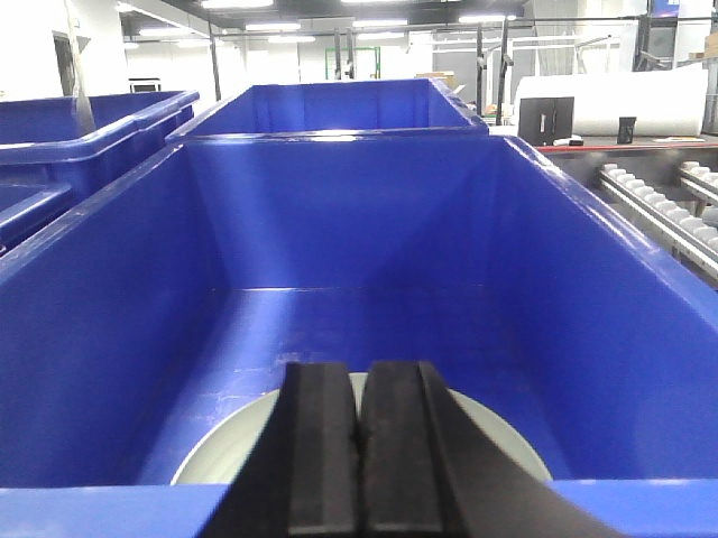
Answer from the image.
Question: In terms of depth, which comes first from the camera: the blue bin at (628, 336) or the spot at (331, 341)?
Answer: the blue bin at (628, 336)

Question: depth from camera for the spot at (109, 268)
Answer: 38.5 centimeters

Question: Compare the depth of the spot at (567, 158) and the spot at (101, 235); which is closer to the camera?
Answer: the spot at (101, 235)

Question: Distance to the spot at (257, 101) exceeds distance to the spot at (454, 413) by how much?
Answer: 88.1 centimeters

